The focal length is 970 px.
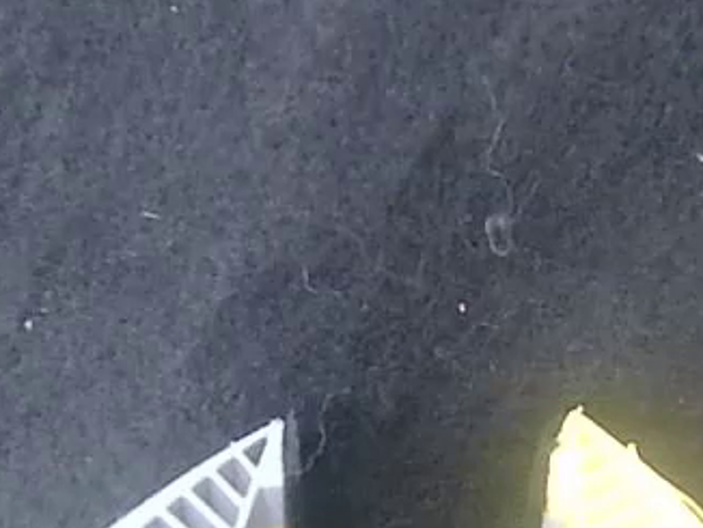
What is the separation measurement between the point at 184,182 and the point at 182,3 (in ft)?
0.09

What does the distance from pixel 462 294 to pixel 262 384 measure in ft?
0.11

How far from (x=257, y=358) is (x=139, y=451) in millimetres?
22

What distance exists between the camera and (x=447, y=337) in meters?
0.14

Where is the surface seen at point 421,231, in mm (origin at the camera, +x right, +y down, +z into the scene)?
(10, -5, 144)

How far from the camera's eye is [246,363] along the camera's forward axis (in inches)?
5.75

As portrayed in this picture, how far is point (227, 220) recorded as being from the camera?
5.90 inches

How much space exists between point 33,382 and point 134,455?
0.02 m

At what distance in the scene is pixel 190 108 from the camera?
0.505 feet

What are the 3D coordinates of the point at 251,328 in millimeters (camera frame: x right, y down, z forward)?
(-15, 10, 147)

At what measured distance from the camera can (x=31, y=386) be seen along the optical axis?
0.15 meters

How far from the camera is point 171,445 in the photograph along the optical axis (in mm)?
146

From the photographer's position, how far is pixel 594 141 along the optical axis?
14.2cm

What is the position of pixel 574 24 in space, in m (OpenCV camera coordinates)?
(0.033, -0.035, 0.145)

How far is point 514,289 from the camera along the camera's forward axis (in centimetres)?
14.0

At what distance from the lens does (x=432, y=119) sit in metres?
0.15

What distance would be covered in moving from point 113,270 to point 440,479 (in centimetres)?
5.9
